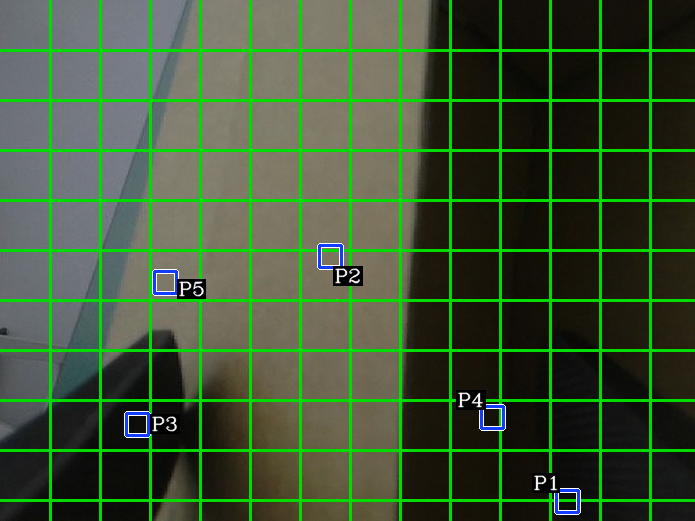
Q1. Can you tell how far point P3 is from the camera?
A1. 9.9cm

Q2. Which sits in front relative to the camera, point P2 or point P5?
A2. point P2

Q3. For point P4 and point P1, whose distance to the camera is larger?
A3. point P4

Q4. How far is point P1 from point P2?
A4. 5.6cm

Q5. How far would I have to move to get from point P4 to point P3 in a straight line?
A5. 13.9cm

